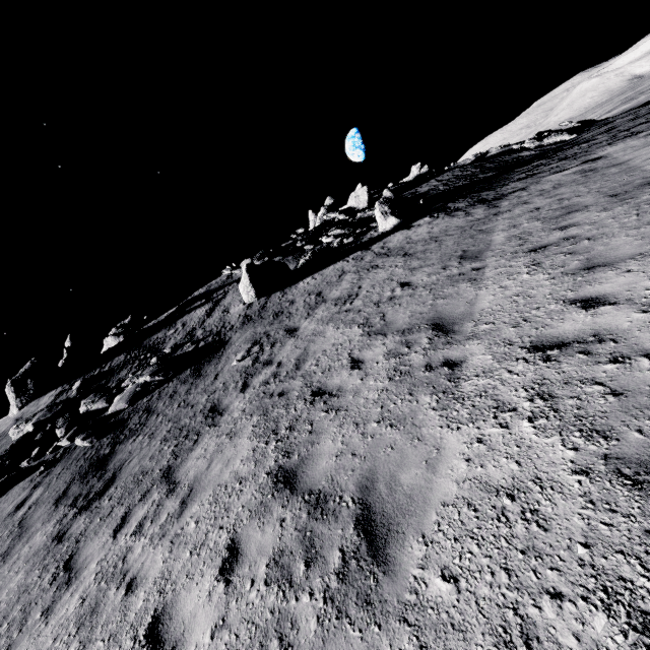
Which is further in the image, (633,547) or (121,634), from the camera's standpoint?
(121,634)

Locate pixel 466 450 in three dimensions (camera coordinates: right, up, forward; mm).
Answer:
(1547, -1370, 3549)

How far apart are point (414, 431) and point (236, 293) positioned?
1792 cm

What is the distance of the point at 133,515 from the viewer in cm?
670

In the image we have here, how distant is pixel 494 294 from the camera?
652 cm

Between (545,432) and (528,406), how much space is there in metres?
0.43

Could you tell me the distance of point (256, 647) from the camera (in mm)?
2928

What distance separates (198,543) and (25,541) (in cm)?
691

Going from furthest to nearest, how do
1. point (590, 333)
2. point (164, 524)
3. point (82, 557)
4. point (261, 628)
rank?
point (82, 557) → point (164, 524) → point (590, 333) → point (261, 628)

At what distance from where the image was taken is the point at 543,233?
800 cm

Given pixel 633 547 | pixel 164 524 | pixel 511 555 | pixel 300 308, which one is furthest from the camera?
pixel 300 308

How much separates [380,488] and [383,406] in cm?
154

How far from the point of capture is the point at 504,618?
84.6 inches

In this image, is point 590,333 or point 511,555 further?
point 590,333

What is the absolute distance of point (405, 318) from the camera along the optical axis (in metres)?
7.79

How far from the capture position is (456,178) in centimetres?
2916

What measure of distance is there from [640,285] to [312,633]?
17.7ft

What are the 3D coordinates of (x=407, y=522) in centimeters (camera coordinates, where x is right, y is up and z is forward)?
(82, -196, 322)

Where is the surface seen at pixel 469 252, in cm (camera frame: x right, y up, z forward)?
(437, 219, 981)

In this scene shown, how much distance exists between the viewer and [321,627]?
279 centimetres

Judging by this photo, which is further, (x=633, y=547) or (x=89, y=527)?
(x=89, y=527)

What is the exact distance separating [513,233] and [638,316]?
6.46 metres

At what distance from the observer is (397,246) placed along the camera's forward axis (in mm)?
15641
